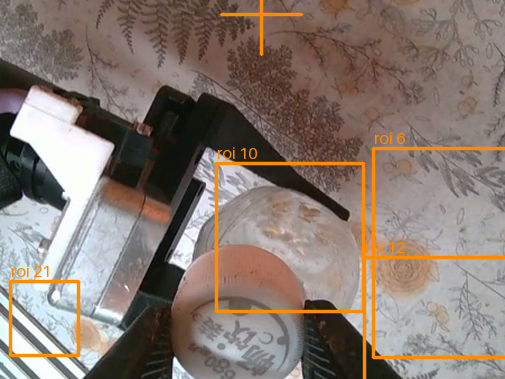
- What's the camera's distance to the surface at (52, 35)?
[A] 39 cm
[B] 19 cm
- A
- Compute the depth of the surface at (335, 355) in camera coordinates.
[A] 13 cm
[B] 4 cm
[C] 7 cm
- C
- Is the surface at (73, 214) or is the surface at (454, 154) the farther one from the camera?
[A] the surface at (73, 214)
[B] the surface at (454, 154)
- B
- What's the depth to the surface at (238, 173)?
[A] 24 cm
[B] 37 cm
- B
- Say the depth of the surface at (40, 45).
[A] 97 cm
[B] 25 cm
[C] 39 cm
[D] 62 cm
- C
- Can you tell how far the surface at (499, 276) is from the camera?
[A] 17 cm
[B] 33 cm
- B
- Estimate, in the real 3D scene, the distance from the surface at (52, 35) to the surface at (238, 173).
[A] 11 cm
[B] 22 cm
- B
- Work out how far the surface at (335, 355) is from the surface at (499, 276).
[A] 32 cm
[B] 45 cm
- A
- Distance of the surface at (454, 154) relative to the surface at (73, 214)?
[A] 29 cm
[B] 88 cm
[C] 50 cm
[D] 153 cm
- A
